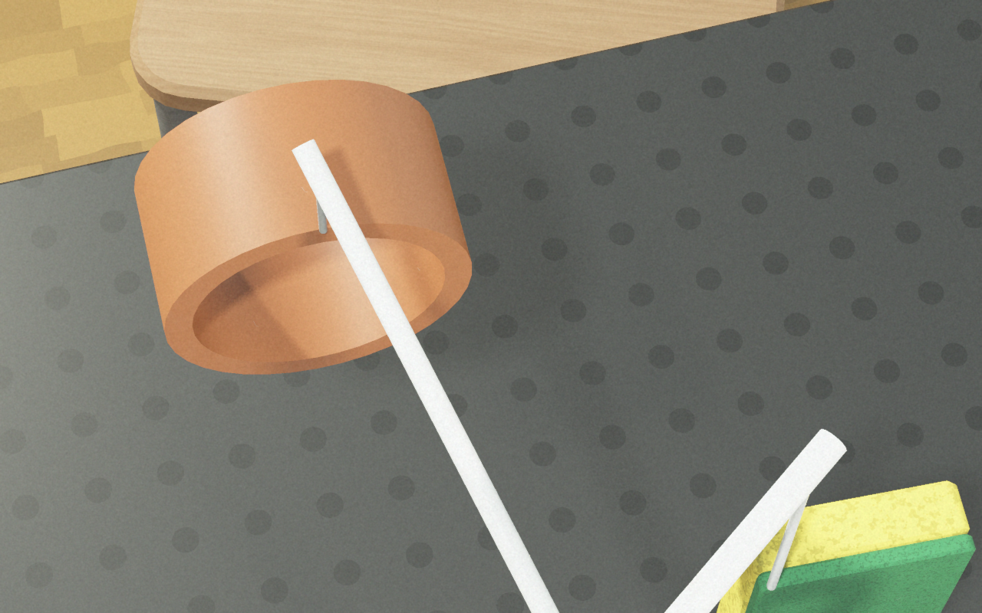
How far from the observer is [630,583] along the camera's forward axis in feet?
3.48

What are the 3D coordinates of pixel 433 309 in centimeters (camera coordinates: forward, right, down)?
(77.1, -1.7, 0.1)

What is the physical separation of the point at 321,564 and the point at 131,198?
0.19 m

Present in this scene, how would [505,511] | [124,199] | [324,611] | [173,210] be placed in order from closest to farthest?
[505,511], [173,210], [324,611], [124,199]

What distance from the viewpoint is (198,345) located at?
2.473 ft

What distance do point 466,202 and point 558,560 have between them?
6.86 inches

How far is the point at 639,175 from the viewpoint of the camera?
1145 mm

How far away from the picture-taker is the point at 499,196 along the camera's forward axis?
113.9cm

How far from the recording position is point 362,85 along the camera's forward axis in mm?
735

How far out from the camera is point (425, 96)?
1161 millimetres

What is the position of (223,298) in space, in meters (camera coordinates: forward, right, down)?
(0.778, -0.082, -0.002)

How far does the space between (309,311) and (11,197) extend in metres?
0.38

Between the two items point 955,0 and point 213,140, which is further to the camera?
point 955,0

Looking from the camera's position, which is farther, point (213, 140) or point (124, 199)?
point (124, 199)

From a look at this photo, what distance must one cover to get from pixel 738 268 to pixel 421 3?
65.1 centimetres

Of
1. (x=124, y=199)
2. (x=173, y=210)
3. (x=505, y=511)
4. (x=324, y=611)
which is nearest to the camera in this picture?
(x=505, y=511)

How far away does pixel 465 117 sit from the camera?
3.795ft

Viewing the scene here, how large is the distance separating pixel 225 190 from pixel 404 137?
56 mm

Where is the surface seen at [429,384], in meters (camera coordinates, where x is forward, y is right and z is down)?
(0.677, -0.016, 0.021)

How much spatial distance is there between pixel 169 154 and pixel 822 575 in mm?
246

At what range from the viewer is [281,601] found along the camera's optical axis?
1.06 meters

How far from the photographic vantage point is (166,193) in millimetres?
731

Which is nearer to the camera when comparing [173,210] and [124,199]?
[173,210]
